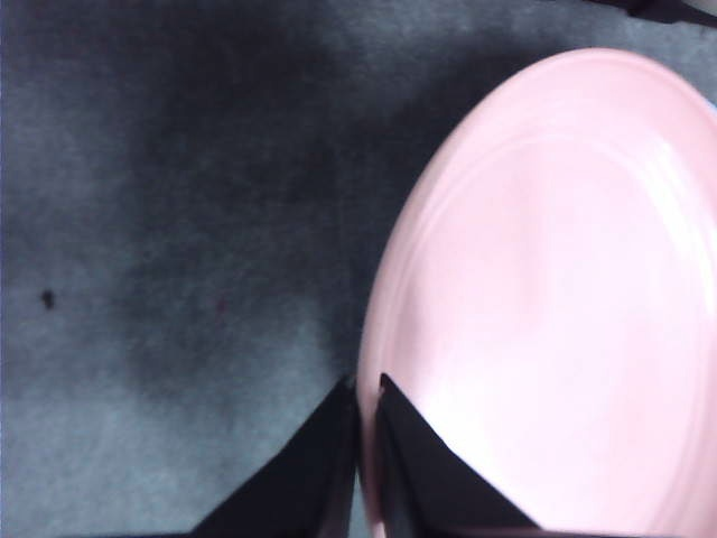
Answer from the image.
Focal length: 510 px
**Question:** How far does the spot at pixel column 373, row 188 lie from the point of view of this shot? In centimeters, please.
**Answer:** 16.6 cm from the camera.

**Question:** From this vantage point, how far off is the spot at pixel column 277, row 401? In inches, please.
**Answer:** About 6.1 in.

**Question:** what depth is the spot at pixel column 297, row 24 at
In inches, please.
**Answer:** Around 6.2 in.

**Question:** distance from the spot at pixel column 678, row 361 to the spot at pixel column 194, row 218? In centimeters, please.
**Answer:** That's roughly 20.6 cm.

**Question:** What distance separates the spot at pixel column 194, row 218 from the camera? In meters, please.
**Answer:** Around 0.145 m.

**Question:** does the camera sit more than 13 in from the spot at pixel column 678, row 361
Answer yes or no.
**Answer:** No

